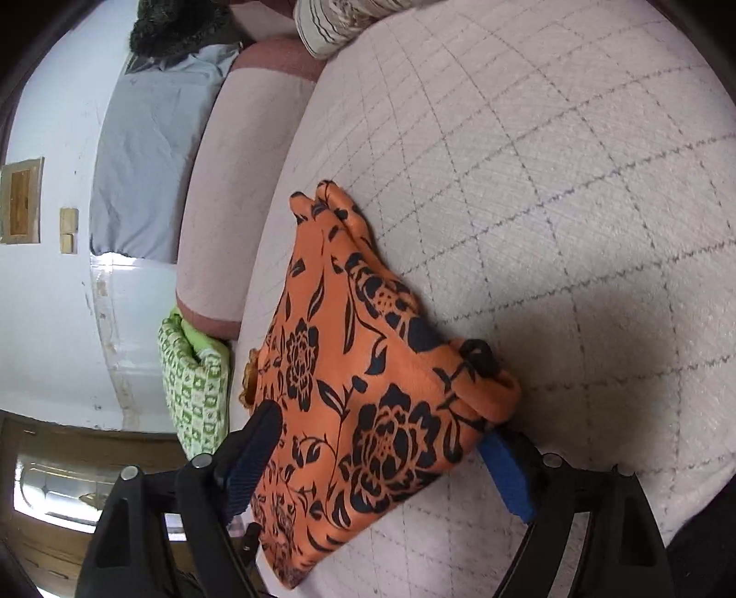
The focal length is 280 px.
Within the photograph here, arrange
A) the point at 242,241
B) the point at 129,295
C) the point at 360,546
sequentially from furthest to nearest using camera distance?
the point at 129,295 → the point at 242,241 → the point at 360,546

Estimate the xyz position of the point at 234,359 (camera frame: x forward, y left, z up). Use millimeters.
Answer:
(715, 375, -98)

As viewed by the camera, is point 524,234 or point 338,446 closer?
point 524,234

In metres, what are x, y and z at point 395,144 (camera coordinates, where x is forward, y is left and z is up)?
(0.179, -0.018, 0.132)

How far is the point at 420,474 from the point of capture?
0.115m

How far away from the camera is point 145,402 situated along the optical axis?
107.0 cm

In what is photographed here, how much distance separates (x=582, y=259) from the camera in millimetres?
80

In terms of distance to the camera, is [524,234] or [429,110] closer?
[524,234]

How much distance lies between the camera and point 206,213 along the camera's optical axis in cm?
53.1

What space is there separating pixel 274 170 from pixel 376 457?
1.886 feet

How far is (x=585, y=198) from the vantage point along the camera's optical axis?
0.075 metres

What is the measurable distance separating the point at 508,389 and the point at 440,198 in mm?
105

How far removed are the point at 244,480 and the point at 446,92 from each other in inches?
8.97

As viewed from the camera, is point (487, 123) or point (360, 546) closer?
point (487, 123)

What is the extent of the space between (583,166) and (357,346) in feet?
0.470

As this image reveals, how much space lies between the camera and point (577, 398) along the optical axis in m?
0.079

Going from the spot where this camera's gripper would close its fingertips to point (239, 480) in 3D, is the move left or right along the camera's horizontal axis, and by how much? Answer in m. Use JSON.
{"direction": "left", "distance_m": 0.041}

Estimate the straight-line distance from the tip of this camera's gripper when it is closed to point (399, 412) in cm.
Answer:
1.4

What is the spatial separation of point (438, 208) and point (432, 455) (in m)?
0.124

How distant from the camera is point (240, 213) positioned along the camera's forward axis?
0.541 m

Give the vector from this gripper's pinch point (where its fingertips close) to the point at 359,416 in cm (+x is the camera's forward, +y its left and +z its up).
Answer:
(2.7, 0.7, -1.7)

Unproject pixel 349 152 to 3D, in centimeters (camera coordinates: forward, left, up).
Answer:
(24.0, 2.1, 16.7)

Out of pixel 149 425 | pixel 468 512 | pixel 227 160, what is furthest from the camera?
pixel 149 425

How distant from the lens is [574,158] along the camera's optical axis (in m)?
0.075

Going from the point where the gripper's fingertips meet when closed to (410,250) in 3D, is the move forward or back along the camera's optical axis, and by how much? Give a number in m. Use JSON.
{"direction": "forward", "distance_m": 0.033}

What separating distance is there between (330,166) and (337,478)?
0.294 meters

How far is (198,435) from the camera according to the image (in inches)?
26.08
